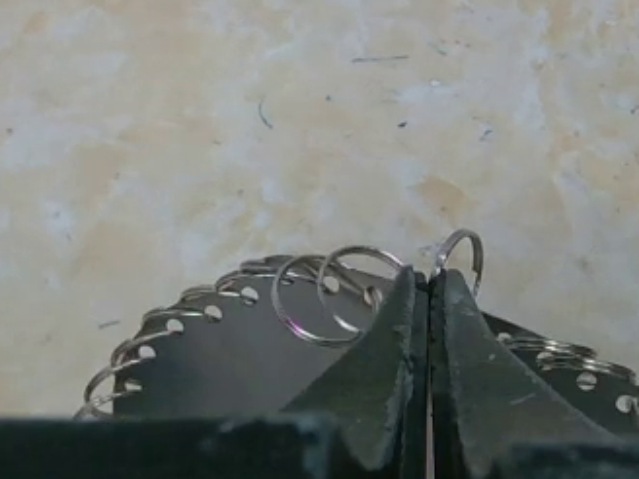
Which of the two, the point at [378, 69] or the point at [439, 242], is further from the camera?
point at [378, 69]

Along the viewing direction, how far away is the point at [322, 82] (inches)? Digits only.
12.8

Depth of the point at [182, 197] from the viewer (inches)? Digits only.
12.0

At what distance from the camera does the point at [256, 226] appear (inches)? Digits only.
11.4

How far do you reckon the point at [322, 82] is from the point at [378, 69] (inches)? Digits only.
1.0

